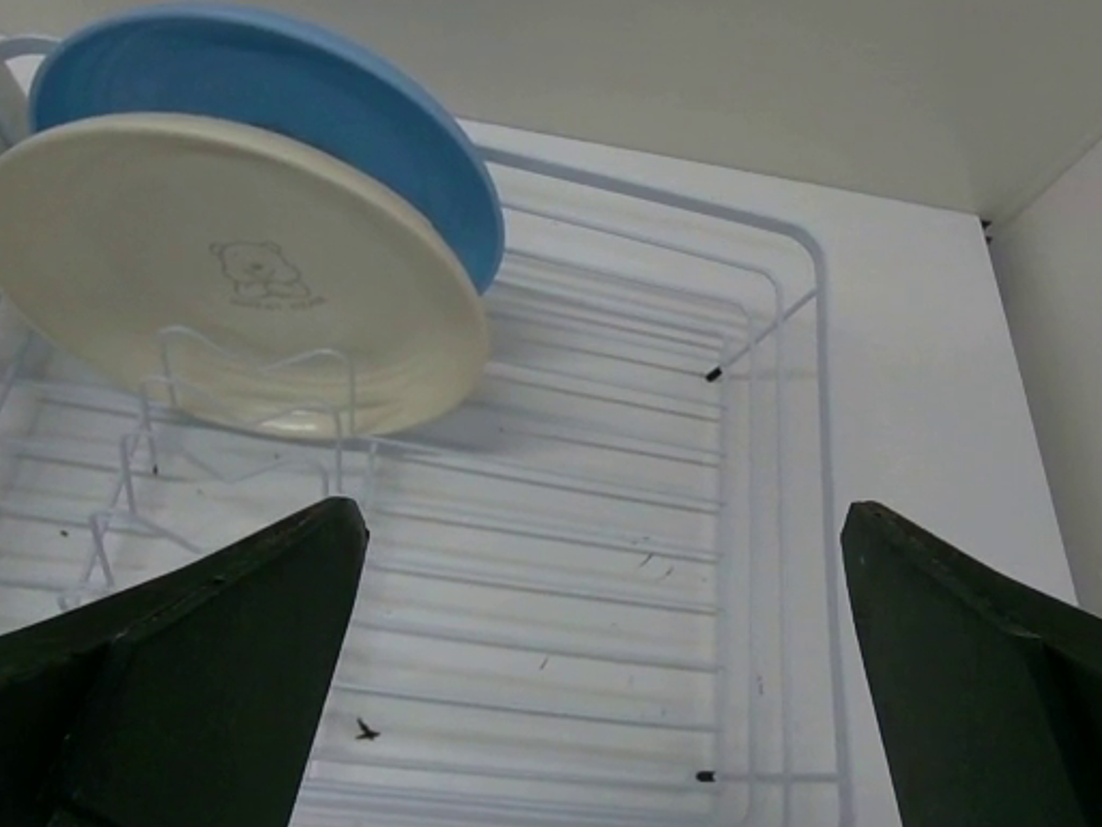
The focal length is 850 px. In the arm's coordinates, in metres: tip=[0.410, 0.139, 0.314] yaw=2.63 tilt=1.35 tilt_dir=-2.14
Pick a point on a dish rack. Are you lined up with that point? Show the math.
Dish rack: pixel (593, 662)
Going straight down, the gripper lands at: (470, 721)
Gap right in the image ≈ 0.061 m
Gap up in the image ≈ 0.032 m
Image right, in the arm's axes = (cos(yaw), sin(yaw)) = (cos(2.63), sin(2.63)) = (-0.872, 0.490)
Image up, in the arm's axes = (-sin(yaw), cos(yaw)) = (-0.490, -0.872)
Move = gap right · image right + gap up · image up = 0.061 · (-0.872, 0.490) + 0.032 · (-0.490, -0.872) = (-0.069, 0.002) m
New position = tip + move = (0.410, 0.139) + (-0.069, 0.002) = (0.341, 0.141) m
Length of the move = √((-0.069)² + 0.002²) = 0.069 m
Lined up (within 0.02 m)? 0.069 ≥ 0.02, so no
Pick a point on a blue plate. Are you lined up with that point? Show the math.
Blue plate: pixel (282, 74)
Going straight down, the gripper lands at: (470, 721)
Gap right in the image ≈ -0.104 m
Gap up in the image ≈ 0.209 m
Image right, in the arm's axes = (cos(yaw), sin(yaw)) = (cos(2.63), sin(2.63)) = (-0.872, 0.490)
Image up, in the arm's axes = (-sin(yaw), cos(yaw)) = (-0.490, -0.872)
Move = gap right · image right + gap up · image up = -0.104 · (-0.872, 0.490) + 0.209 · (-0.490, -0.872) = (-0.012, -0.233) m
New position = tip + move = (0.410, 0.139) + (-0.012, -0.233) = (0.398, -0.094) m
Length of the move = √((-0.012)² + (-0.233)²) = 0.233 m
Lined up (within 0.02 m)? 0.233 ≥ 0.02, so no
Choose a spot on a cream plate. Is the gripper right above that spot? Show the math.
Cream plate: pixel (134, 224)
Going straight down, the gripper lands at: (470, 721)
Gap right in the image ≈ -0.152 m
Gap up in the image ≈ 0.156 m
Image right, in the arm's axes = (cos(yaw), sin(yaw)) = (cos(2.63), sin(2.63)) = (-0.872, 0.490)
Image up, in the arm's axes = (-sin(yaw), cos(yaw)) = (-0.490, -0.872)
Move = gap right · image right + gap up · image up = -0.152 · (-0.872, 0.490) + 0.156 · (-0.490, -0.872) = (0.056, -0.211) m
New position = tip + move = (0.410, 0.139) + (0.056, -0.211) = (0.466, -0.072) m
Length of the move = √(0.056² + (-0.211)²) = 0.218 m
Lined up (within 0.02 m)? 0.218 ≥ 0.02, so no
